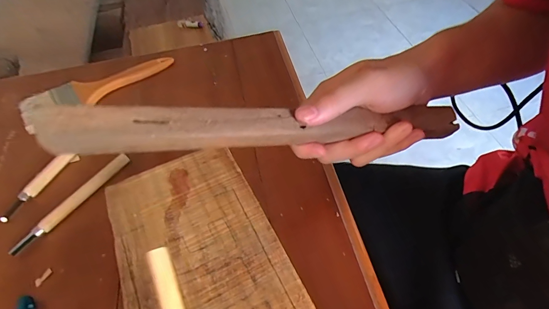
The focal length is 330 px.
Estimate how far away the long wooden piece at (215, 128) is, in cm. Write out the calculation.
Edge pixels: (31, 128), (458, 128)
Physical size ≈ 32.3 cm
Apparent size = 458 - 31 = 427 px
Distance from the camera = focal length * physical size / apparent size = 330 * 32.3 / 427 = 25.0 cm
